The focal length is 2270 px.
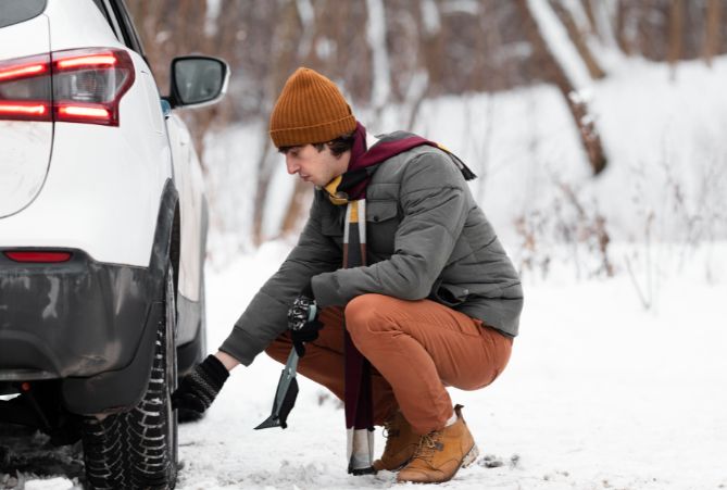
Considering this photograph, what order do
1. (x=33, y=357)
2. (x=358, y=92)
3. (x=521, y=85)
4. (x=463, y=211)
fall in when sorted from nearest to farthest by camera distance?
1. (x=33, y=357)
2. (x=463, y=211)
3. (x=358, y=92)
4. (x=521, y=85)

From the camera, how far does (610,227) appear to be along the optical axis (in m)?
26.8

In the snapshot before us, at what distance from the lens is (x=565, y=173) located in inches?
1154

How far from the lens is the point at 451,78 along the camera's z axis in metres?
54.3

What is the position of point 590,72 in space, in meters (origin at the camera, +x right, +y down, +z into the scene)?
(3.19, -2.42, 31.91)

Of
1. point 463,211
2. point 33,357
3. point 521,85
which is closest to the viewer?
point 33,357

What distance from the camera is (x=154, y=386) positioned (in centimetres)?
574

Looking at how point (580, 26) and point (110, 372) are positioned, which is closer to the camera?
point (110, 372)

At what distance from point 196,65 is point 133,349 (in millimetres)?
3021

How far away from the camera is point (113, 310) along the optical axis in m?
4.92

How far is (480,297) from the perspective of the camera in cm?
699

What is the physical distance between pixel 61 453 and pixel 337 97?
180 centimetres

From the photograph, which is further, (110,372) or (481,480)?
(481,480)

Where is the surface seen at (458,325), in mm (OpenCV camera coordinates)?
(285, 243, 6863)

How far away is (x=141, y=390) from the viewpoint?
521 centimetres

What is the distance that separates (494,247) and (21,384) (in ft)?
6.86

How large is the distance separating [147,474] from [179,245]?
86 centimetres

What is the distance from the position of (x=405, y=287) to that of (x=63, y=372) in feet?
5.93

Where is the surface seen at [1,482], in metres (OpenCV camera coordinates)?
(-1.07, 0.70, 6.71)

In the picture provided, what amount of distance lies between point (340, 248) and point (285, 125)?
0.78 meters

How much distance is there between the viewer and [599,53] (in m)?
33.2

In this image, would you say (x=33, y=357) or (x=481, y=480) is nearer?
(x=33, y=357)

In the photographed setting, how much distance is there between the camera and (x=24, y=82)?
16.0ft
